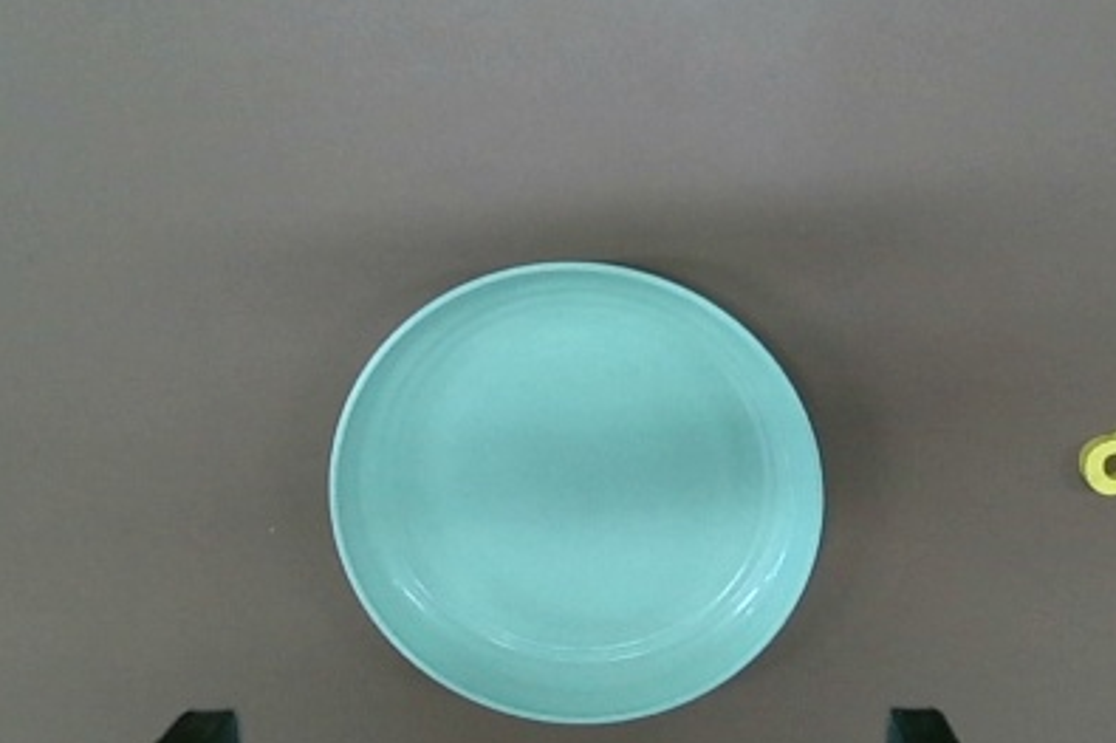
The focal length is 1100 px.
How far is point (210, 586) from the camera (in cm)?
47.6
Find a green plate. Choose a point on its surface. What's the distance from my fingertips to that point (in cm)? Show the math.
Where the fingertips would meet: pixel (567, 734), depth ≈ 16.4 cm
Green plate: pixel (580, 461), depth ≈ 45.6 cm
Ahead = object depth - fingertip depth = 45.6 - 16.4 = 29.2 cm
Right of the fingertips ≈ -1.3 cm
Down from the fingertips ≈ -0.3 cm
Straight-line distance = √(ahead² + right² + down²) = √(29.2² + (-1.3)² + (-0.3)²) = 29.2 cm
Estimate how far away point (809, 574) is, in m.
0.439
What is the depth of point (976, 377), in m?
0.448
